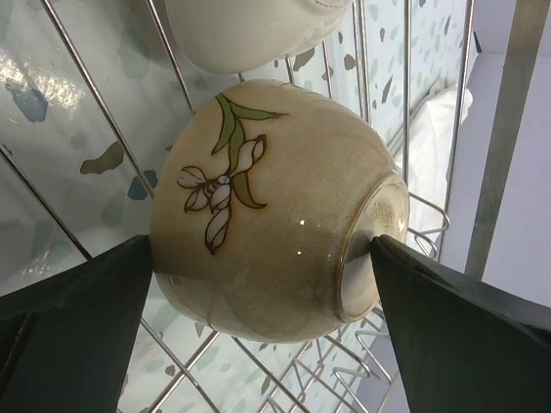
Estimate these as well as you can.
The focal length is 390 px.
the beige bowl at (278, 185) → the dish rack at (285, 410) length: 33.2 cm.
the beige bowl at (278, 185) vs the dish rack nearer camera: The beige bowl.
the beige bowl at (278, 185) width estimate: 7.5 cm.
